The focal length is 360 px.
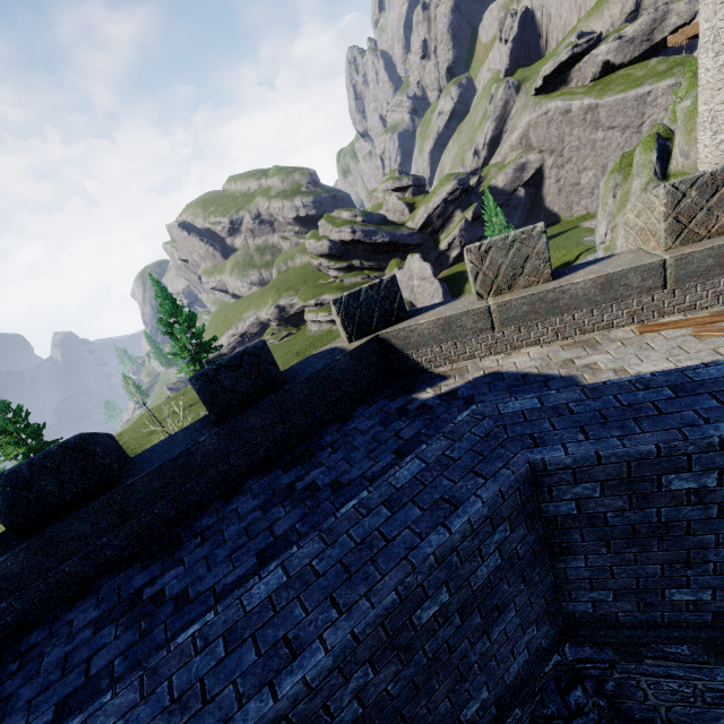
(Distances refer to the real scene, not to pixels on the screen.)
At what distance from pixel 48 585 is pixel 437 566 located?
18.2ft

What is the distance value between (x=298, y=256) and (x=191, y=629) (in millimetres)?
72456

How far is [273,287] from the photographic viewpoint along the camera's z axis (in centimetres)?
6594

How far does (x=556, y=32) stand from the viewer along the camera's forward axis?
68.7 meters

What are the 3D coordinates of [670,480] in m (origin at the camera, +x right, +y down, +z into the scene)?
(2.53, 0.97, 2.97)

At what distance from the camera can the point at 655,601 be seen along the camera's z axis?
364 centimetres

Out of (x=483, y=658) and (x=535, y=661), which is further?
(x=535, y=661)

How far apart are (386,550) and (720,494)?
276 cm

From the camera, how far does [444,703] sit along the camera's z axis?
121 inches

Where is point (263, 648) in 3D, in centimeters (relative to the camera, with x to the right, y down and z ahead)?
(-68, 196, 248)

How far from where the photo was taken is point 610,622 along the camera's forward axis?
391cm

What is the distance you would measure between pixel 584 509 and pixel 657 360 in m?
3.31

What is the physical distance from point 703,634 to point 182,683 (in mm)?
4858

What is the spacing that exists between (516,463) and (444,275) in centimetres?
5947

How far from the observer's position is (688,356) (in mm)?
5090

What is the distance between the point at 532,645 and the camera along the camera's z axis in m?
3.73

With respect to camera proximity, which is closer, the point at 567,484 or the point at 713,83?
the point at 567,484

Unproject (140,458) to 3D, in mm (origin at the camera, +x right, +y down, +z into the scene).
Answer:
(-3584, 1568, 5867)

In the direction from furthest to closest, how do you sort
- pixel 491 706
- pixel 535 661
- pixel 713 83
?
pixel 713 83 > pixel 535 661 > pixel 491 706

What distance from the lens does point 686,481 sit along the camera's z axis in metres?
2.95

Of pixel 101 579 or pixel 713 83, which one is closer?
pixel 101 579

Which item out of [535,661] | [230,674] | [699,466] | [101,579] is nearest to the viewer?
[230,674]

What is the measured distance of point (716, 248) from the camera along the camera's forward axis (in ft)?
18.1
